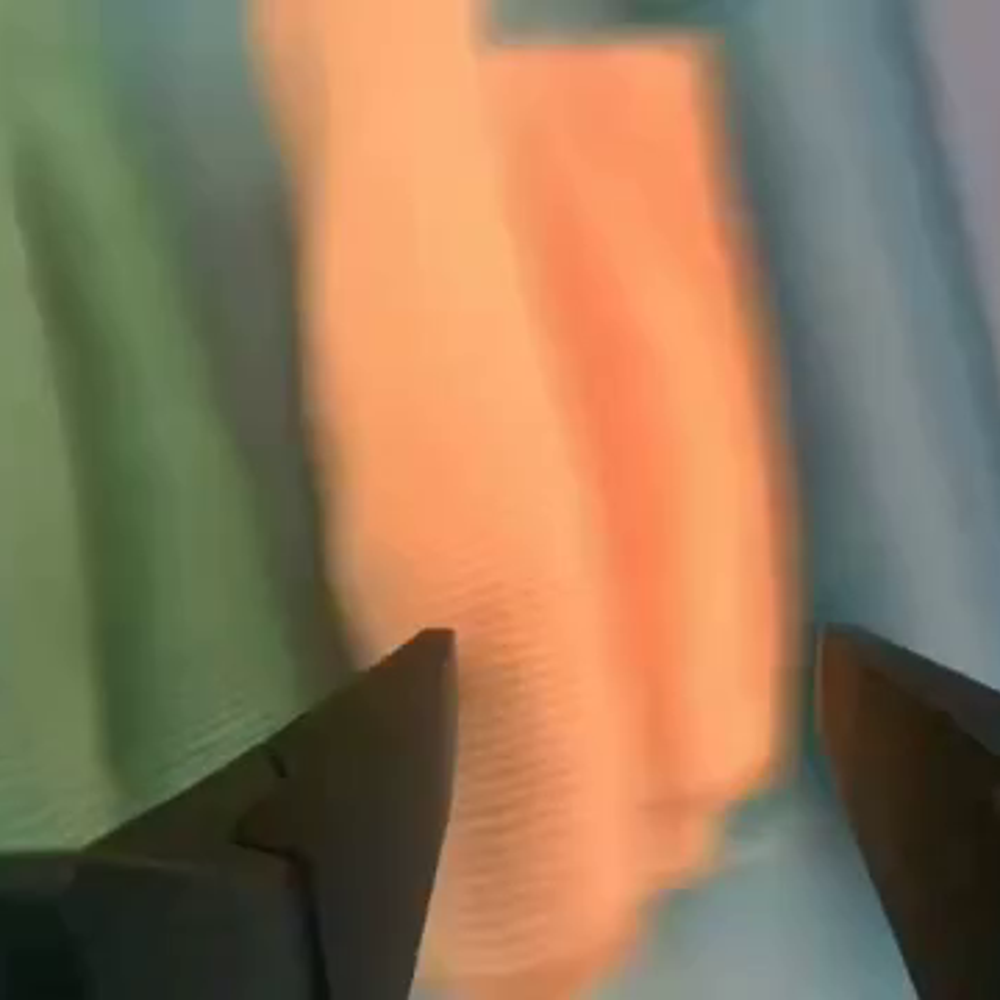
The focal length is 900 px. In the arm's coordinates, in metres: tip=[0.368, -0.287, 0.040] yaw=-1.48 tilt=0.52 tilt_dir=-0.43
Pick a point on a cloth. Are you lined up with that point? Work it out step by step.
Cloth: at (476, 426)
Going straight down, the gripper lands at: (590, 647)
Offset right in the picture ~ -0.015 m
Offset up in the picture ~ 0.031 m
Picture right, in the arm's axes = (cos(yaw), sin(yaw)) = (cos(-1.48), sin(-1.48)) = (0.091, -0.996)
Picture up, in the arm's axes = (-sin(yaw), cos(yaw)) = (0.996, 0.091)
Move = offset right * picture right + offset up * picture up = -0.015 * (0.091, -0.996) + 0.031 * (0.996, 0.091) = (0.030, 0.018) m
New position = tip + move = (0.368, -0.287) + (0.030, 0.018) = (0.398, -0.269) m
Length of the move = sqrt(0.030**2 + 0.018**2) = 0.035 m
Lined up (within 0.02 m)? 0.035 >= 0.02, so no
